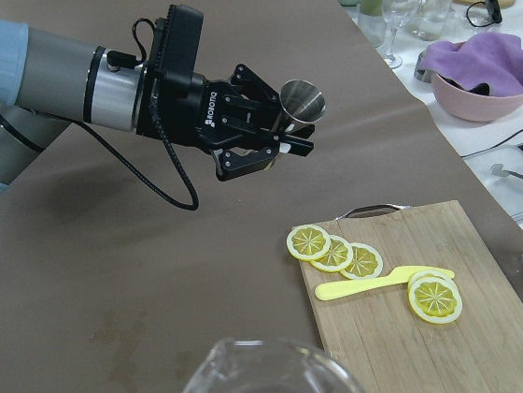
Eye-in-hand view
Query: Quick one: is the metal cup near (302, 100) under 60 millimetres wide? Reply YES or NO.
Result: YES
